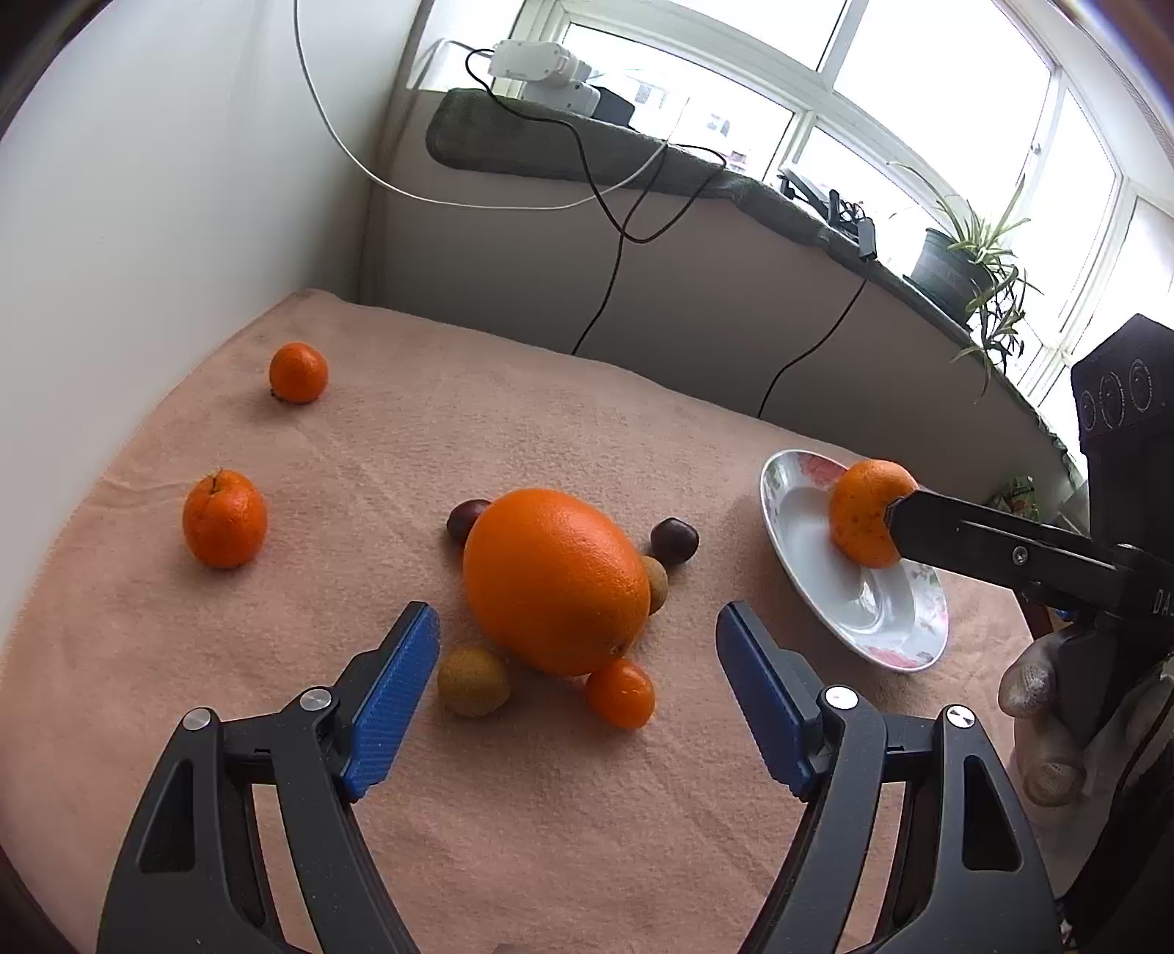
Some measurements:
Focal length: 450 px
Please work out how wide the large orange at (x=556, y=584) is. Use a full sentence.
The large orange at (x=556, y=584) is approximately 6.9 centimeters in width.
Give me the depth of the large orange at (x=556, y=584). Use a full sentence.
The depth of the large orange at (x=556, y=584) is 14.0 centimeters.
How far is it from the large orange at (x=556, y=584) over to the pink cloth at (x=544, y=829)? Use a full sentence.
The pink cloth at (x=544, y=829) lies at a distance from the large orange at (x=556, y=584) of about 8.9 centimeters.
